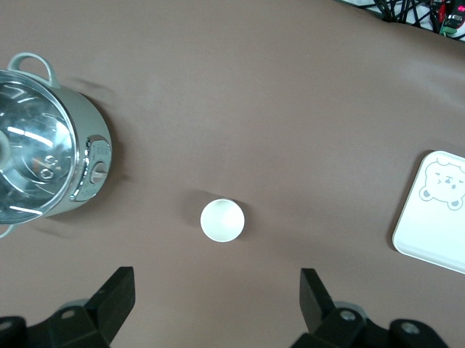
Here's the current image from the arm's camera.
Camera-to-cup at column 221, row 217 range?
Answer:
Approx. 49.5 centimetres.
Jaw opening for the cup at column 221, row 217?
Answer:
Approx. 7.6 centimetres.
